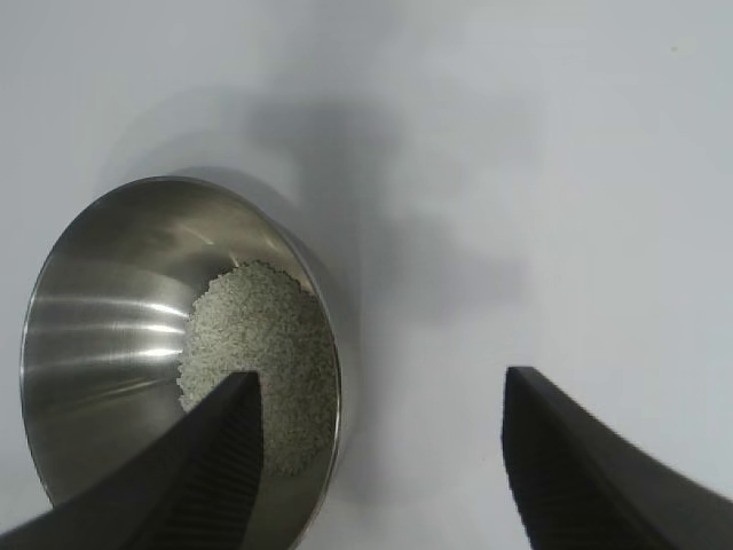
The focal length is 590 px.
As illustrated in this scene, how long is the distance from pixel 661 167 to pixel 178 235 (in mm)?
252

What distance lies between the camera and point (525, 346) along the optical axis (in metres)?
0.30

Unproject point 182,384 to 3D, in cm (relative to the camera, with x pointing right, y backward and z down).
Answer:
(-11.1, -35.1, 7.3)

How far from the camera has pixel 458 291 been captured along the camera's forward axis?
1.024ft

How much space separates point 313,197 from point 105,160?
159 mm

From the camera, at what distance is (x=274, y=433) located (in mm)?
331

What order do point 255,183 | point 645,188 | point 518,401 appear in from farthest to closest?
point 255,183, point 645,188, point 518,401

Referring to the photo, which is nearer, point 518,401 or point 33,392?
point 518,401

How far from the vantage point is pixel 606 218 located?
291 millimetres

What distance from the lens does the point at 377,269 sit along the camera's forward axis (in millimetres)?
329

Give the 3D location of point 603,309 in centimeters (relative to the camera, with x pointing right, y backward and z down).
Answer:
(11.3, -28.7, 2.3)

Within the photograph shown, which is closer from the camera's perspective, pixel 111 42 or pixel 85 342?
pixel 85 342

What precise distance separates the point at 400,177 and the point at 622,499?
26.8 cm

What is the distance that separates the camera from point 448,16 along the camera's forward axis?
32.8 cm

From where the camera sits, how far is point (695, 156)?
0.28 meters

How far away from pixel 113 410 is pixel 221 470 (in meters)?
0.26

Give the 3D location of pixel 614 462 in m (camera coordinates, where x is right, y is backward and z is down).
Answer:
(0.034, -0.082, 0.028)

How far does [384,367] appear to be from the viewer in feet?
1.06

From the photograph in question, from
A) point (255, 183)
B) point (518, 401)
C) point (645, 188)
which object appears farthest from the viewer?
point (255, 183)

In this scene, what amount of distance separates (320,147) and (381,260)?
79 mm

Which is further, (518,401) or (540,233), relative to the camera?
(540,233)

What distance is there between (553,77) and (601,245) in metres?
0.09

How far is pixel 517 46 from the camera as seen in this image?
12.34 inches
